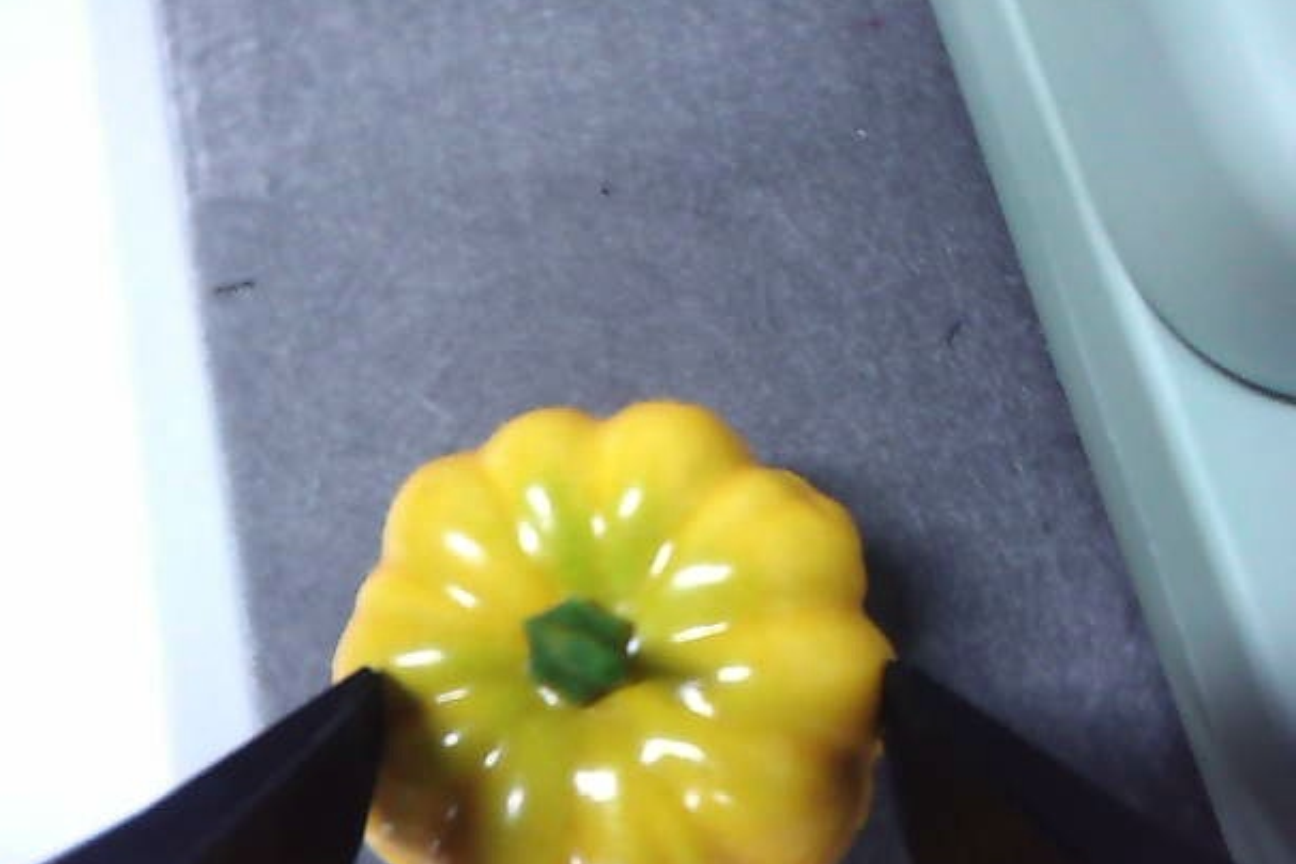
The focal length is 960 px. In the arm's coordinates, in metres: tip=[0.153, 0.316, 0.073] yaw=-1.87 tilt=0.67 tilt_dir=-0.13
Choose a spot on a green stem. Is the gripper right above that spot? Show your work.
Green stem: pixel (580, 646)
Spot straight below the gripper: (636, 698)
Gap right in the picture ≈ -0.005 m
Gap up in the picture ≈ 0.006 m
Picture right, in the arm's axes = (cos(yaw), sin(yaw)) = (cos(-1.87), sin(-1.87)) = (-0.295, -0.956)
Picture up, in the arm's axes = (-sin(yaw), cos(yaw)) = (0.956, -0.295)
Move = gap right · picture right + gap up · picture up = -0.005 · (-0.295, -0.956) + 0.006 · (0.956, -0.295) = (0.007, 0.003) m
New position = tip + move = (0.153, 0.316) + (0.007, 0.003) = (0.160, 0.319) m
Length of the move = √(0.007² + 0.003²) = 0.008 m
Lined up (within 0.02 m)? 0.008 < 0.02, so yes
